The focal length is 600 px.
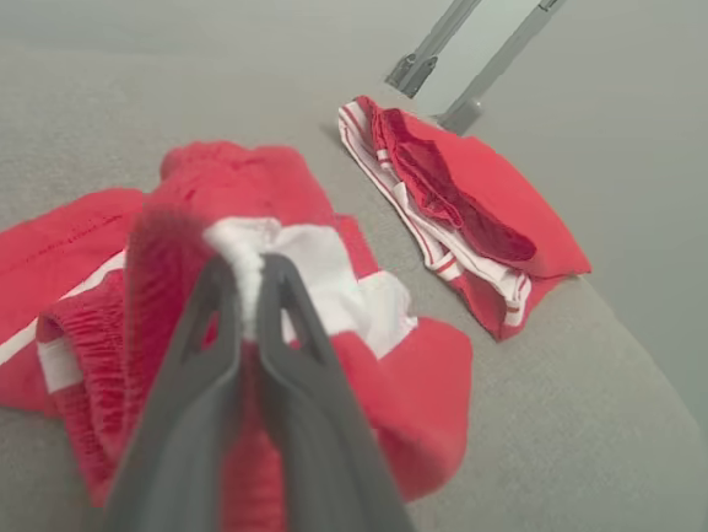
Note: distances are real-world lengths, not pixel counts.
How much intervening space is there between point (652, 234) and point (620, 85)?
22.5 cm

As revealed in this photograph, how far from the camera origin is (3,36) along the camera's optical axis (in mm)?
616

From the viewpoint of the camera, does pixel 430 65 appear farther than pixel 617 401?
Yes

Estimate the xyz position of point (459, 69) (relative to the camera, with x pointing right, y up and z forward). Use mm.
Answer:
(191, 364, 1133)

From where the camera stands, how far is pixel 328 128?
0.486 metres

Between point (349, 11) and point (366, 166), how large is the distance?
1.858 ft

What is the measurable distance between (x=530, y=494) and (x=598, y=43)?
81.0 cm

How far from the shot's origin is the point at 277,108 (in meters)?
0.462

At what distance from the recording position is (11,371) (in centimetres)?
20.6

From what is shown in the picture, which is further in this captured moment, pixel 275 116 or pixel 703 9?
pixel 703 9

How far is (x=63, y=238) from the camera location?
9.77 inches

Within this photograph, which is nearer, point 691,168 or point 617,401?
point 617,401

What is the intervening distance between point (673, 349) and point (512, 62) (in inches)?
20.26

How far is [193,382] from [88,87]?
13.46 inches

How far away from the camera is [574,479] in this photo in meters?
0.383

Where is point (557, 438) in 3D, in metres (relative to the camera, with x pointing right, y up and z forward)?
(0.122, -0.105, 0.397)

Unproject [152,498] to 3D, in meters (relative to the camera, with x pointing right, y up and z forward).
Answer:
(-0.021, -0.024, 0.060)

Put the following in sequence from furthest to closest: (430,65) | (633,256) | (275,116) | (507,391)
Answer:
1. (430,65)
2. (633,256)
3. (275,116)
4. (507,391)

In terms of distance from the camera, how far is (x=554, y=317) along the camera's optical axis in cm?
49.3

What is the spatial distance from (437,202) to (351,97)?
161mm

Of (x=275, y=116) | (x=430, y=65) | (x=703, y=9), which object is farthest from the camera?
(x=430, y=65)

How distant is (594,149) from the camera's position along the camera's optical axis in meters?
0.987

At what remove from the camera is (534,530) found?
1.104 ft
